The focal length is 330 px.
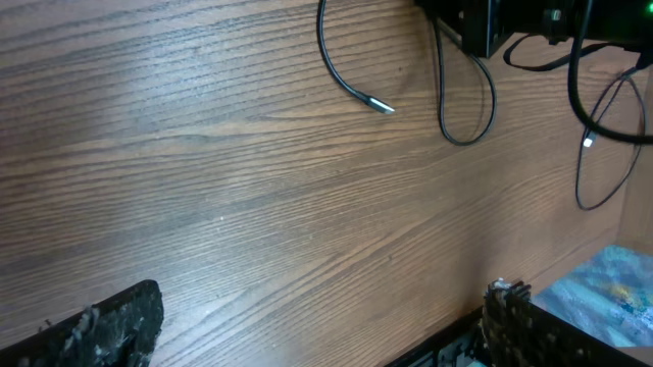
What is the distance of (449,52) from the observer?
392 millimetres

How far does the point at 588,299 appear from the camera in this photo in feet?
3.034

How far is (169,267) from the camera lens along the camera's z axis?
28.6 cm

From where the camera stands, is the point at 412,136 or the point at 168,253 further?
the point at 412,136

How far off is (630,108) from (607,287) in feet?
1.612

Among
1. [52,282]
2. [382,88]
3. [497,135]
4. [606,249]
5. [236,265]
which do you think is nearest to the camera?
[52,282]

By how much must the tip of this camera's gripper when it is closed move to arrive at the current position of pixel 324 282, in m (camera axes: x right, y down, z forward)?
(-0.002, 0.079, 0.282)

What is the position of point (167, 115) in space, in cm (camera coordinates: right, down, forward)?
(-12.5, -5.4, 25.9)

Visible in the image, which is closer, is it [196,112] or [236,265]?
[196,112]

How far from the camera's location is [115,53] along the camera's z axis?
0.233m

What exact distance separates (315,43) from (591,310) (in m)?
1.086

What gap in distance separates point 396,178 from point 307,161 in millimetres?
121

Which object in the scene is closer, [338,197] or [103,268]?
[103,268]

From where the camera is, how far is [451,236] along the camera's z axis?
18.68 inches

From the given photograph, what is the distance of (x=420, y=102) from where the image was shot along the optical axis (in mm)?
387

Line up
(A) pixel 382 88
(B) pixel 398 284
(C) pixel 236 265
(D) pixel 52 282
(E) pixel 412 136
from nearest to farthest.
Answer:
(D) pixel 52 282 < (C) pixel 236 265 < (A) pixel 382 88 < (E) pixel 412 136 < (B) pixel 398 284

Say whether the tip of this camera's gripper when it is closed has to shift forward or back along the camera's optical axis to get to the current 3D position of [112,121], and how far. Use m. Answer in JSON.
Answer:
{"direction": "forward", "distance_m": 0.146}

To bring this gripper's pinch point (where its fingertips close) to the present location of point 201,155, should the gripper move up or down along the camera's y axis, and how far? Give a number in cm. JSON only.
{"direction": "up", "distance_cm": 5.8}

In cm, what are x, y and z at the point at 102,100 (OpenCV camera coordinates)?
(-16.1, -6.0, 23.5)

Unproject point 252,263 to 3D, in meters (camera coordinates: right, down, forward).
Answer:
(-0.074, 0.078, 0.326)

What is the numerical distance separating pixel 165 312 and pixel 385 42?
1.102ft

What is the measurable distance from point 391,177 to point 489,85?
196 mm

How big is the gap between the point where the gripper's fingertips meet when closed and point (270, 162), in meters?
0.228

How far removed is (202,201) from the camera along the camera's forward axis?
0.287 m

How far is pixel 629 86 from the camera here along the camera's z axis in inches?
25.76

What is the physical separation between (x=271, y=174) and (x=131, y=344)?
0.237 m

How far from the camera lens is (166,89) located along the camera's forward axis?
0.834 ft
